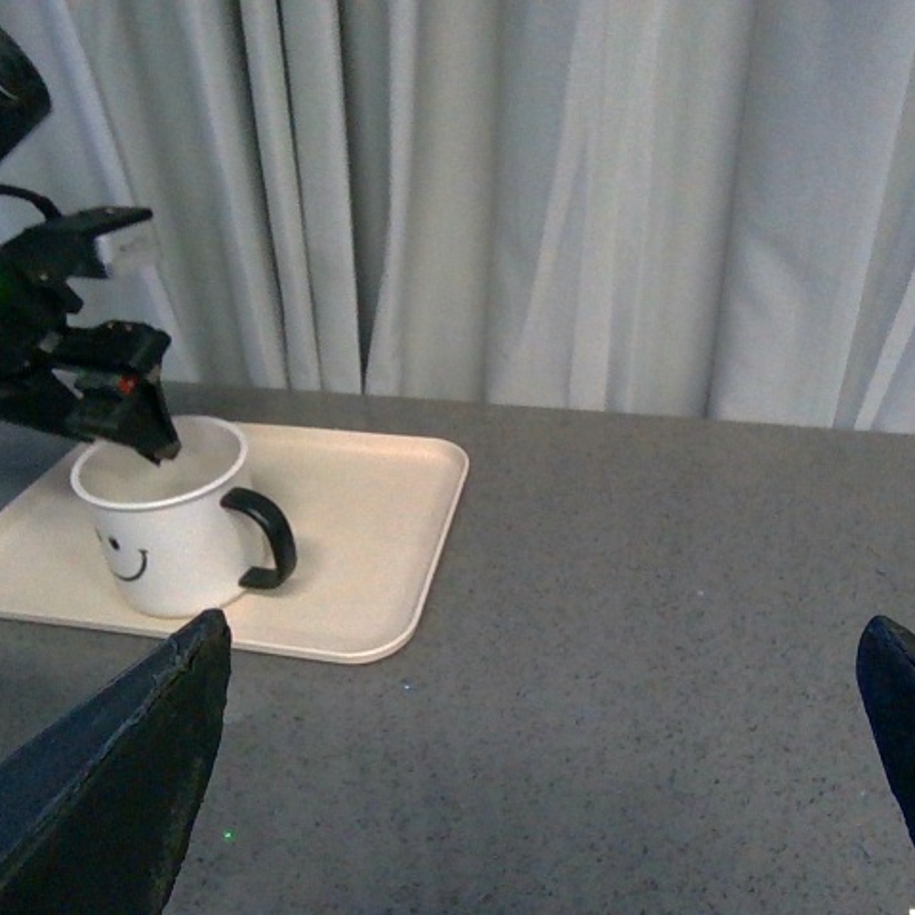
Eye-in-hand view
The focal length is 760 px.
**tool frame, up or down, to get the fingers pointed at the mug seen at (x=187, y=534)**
You'd move down.

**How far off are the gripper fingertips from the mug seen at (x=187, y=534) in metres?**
The mug seen at (x=187, y=534) is 0.350 m away.

